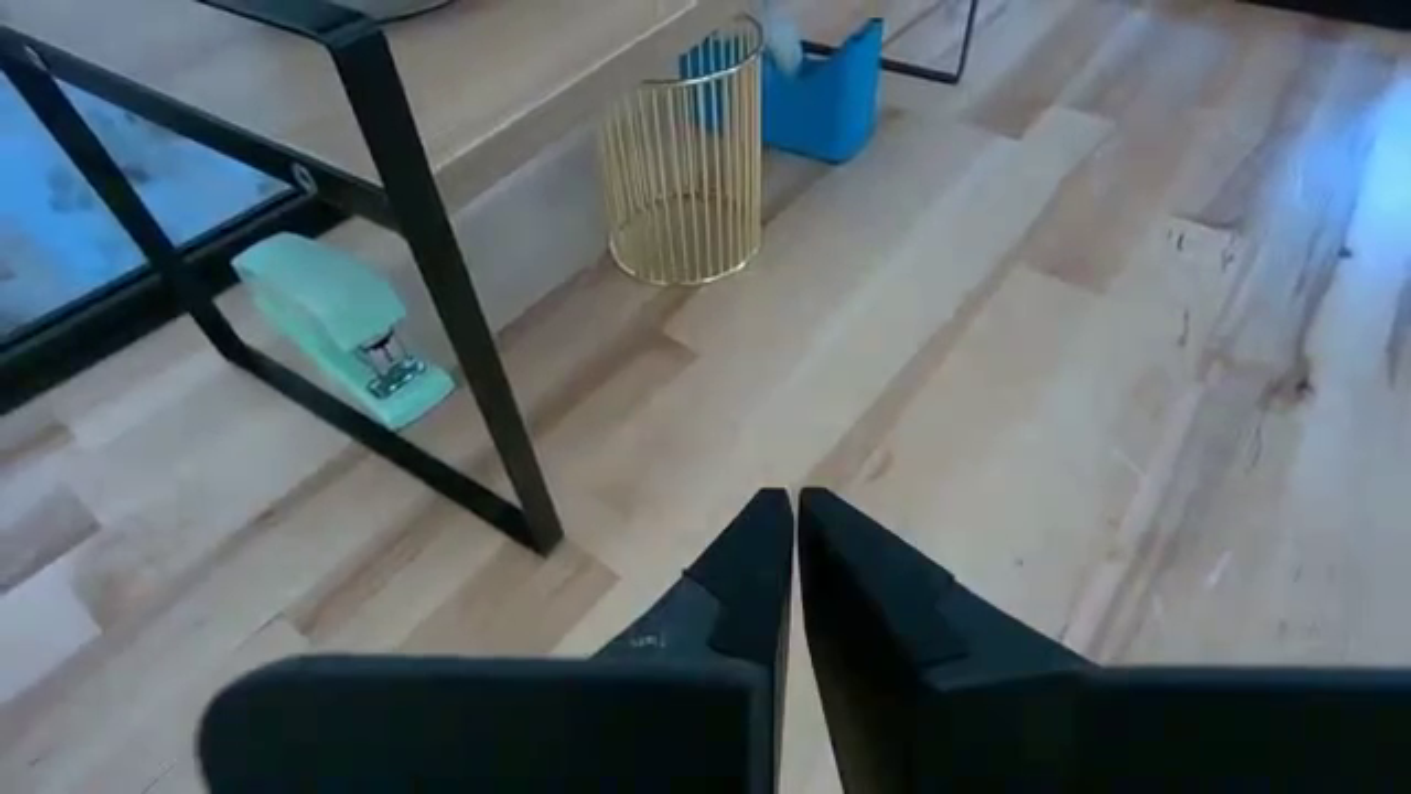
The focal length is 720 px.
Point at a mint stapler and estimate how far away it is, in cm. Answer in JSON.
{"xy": [349, 334], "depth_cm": 27.9}
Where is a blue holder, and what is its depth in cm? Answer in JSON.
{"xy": [821, 93], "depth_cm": 40.1}
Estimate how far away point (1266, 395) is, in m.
0.30
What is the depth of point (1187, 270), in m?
0.35
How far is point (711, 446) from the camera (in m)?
0.29
